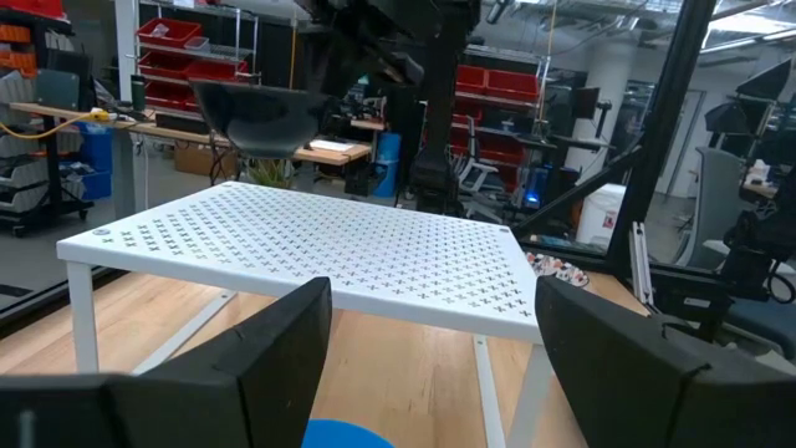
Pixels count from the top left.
(1) Does the extended centerline of the gripper come within 4 cm of the white perforated board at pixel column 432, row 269? Yes or no?
Solution: No.
(2) How far is it, along the gripper's heading, from the fingertips to the white perforated board?
Solution: 17 cm.
